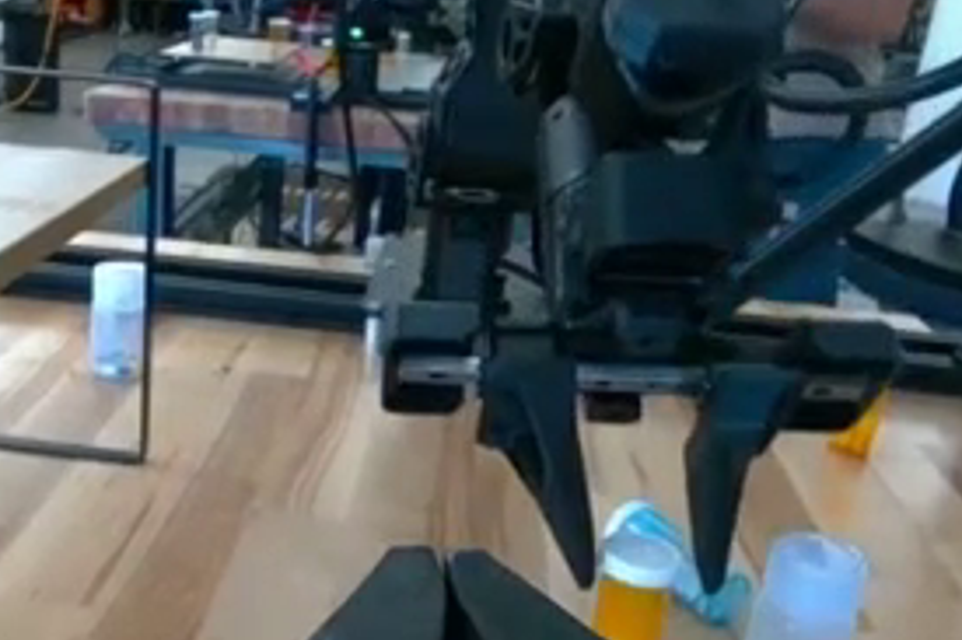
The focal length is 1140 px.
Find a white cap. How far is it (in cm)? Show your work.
Position in the image: (816, 568)
Opposite edges: (764, 575), (865, 575)
Span in pixels = 865 - 764 = 101 px
Real span ≈ 3.2 cm
Depth = focal length · real span / span in pixels = 1140 · 3.2 / 101 = 36.1 cm
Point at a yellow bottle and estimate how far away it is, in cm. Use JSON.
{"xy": [638, 557], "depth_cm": 45.2}
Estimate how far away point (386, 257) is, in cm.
83.0
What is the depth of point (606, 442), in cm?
61.7
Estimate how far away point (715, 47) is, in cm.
37.4
